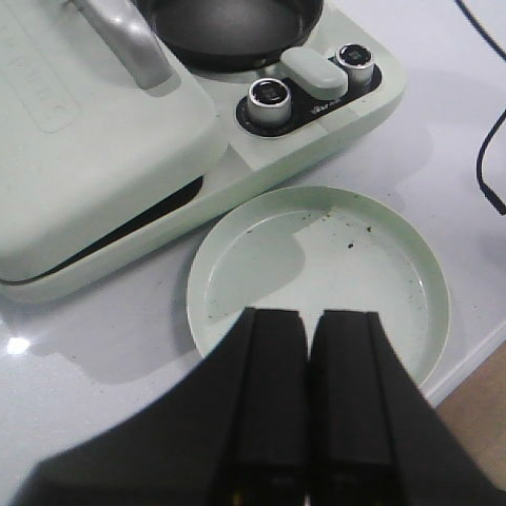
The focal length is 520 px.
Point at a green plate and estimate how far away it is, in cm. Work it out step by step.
Location: (309, 250)
Opposite edges: (193, 261), (447, 295)
Span in pixels = √((447 − 193)² + (295 − 261)²) = 256 px
True span ≈ 18.5 cm
Depth = focal length × true span ÷ span in pixels = 520 × 18.5 ÷ 256 = 37.6 cm
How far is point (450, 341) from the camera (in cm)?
37.4
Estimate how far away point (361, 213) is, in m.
0.419
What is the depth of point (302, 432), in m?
0.073
